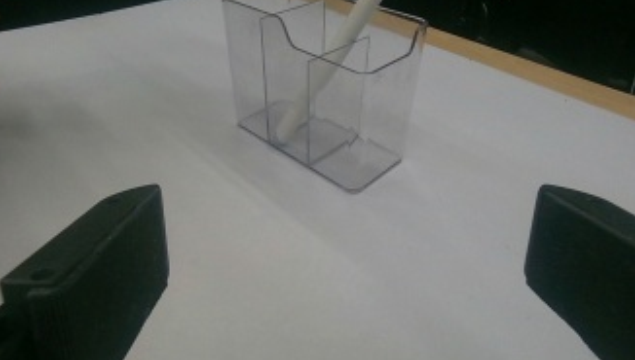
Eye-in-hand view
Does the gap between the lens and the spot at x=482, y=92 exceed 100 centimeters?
Nope
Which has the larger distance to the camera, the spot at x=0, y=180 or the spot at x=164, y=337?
The spot at x=0, y=180
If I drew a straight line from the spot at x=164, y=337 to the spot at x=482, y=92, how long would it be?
33.8 centimeters
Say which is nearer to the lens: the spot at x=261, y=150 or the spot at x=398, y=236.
The spot at x=398, y=236
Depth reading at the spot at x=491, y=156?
31.9 centimeters
